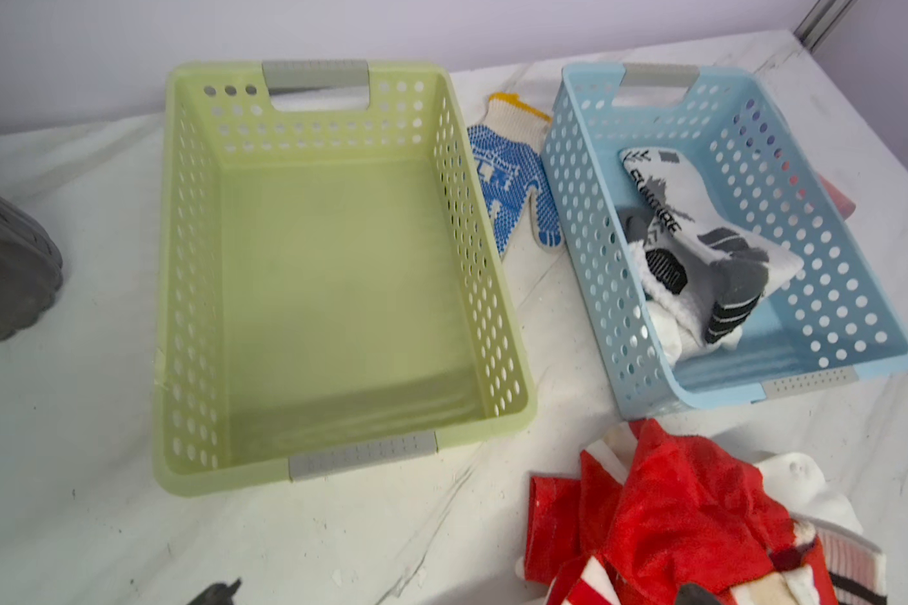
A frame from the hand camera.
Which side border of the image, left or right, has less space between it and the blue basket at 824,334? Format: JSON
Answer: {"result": "right"}
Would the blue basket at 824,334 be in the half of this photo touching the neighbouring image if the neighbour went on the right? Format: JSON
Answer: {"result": "yes"}
